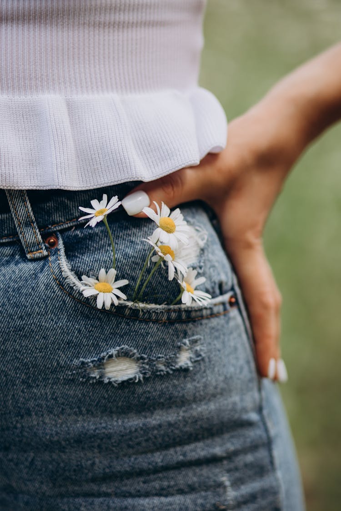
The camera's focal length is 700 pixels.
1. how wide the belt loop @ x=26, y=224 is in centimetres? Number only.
1.2
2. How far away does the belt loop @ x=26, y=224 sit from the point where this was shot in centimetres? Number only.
42.0
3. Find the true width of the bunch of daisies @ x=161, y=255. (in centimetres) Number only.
7.0
